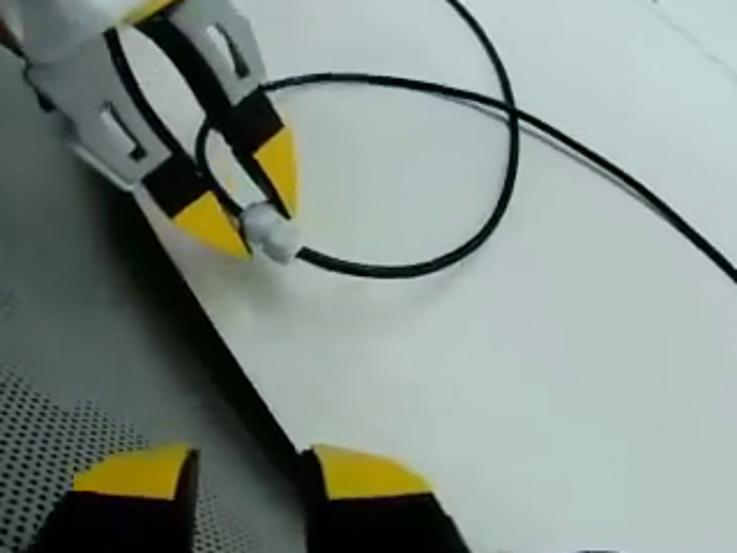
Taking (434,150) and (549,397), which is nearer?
(549,397)

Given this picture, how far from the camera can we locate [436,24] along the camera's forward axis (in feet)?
1.23

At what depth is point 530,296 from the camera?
0.875 ft

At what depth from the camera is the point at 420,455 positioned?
0.739 ft

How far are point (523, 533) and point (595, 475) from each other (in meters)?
0.05

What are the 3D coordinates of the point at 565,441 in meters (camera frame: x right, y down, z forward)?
(0.107, 0.086, 0.231)

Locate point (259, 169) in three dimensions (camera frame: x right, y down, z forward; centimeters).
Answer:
(-4.7, -4.7, 20.4)

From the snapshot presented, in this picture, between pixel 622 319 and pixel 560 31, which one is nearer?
pixel 622 319

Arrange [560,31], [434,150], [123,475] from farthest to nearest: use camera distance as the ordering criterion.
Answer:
[560,31] > [434,150] > [123,475]

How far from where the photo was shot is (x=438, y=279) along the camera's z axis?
267mm

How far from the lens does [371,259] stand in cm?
27.0

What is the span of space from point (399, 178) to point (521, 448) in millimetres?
172

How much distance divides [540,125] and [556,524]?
0.824 feet

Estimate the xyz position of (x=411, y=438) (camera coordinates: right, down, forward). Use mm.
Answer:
(23, 79, 228)

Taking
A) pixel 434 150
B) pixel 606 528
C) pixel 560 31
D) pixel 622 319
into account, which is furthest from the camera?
pixel 560 31

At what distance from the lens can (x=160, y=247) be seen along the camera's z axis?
27.8cm

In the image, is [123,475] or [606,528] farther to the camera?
[606,528]

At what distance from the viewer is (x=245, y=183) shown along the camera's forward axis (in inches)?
11.35

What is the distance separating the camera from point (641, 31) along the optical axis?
40.6 cm

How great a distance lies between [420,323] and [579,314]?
9.6 centimetres

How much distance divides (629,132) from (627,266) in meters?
0.12

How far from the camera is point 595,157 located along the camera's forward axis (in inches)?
12.23

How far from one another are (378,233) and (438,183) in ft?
0.18
